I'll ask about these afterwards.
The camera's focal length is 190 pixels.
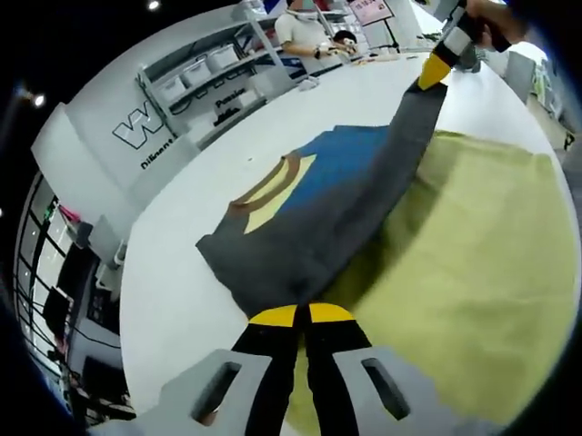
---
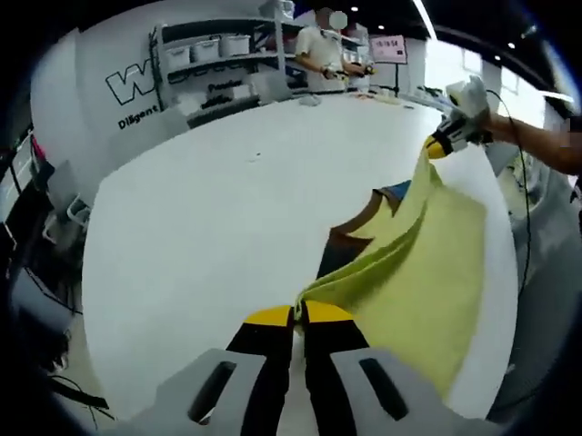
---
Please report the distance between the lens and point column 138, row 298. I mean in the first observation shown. Roughly 253 millimetres.
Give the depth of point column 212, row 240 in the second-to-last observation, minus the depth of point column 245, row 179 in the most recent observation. -115 millimetres.
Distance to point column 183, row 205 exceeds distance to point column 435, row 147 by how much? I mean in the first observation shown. Roughly 244 millimetres.
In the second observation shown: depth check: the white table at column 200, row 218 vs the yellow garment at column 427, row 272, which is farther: The white table.
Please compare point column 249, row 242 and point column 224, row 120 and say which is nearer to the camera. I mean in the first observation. Point column 249, row 242.
